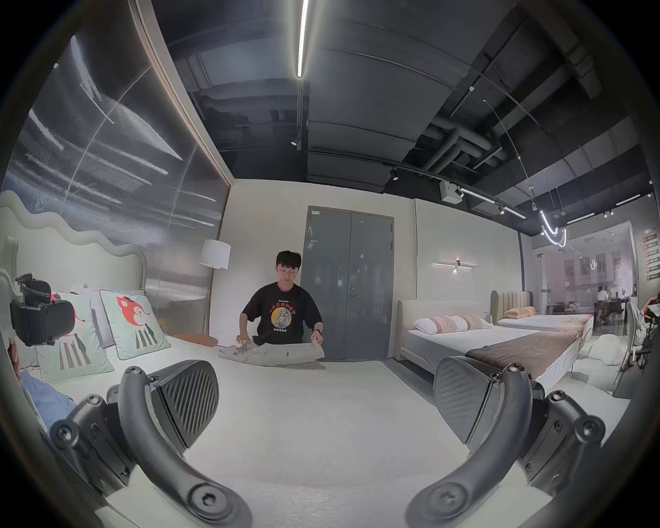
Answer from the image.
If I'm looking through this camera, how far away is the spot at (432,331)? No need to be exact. 232 cm
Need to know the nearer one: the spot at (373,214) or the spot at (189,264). The spot at (189,264)
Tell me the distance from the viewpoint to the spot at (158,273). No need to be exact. 142 cm
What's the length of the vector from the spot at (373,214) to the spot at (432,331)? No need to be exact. 204 cm
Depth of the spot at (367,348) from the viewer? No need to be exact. 282 cm
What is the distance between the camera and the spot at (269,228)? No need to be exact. 289 cm
